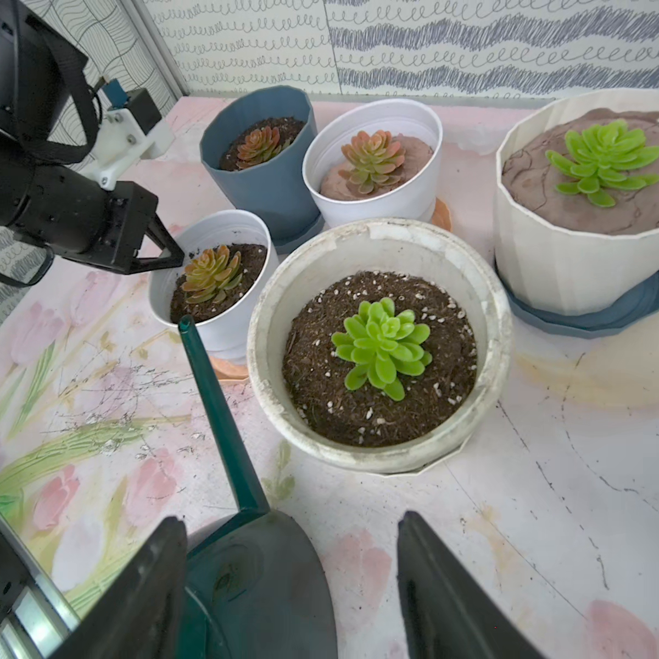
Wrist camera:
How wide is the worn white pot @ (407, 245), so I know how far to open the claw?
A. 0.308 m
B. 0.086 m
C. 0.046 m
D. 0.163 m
D

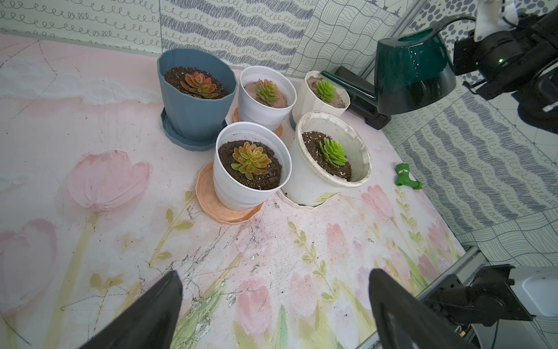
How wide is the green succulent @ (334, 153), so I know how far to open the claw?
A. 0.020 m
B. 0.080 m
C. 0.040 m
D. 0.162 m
C

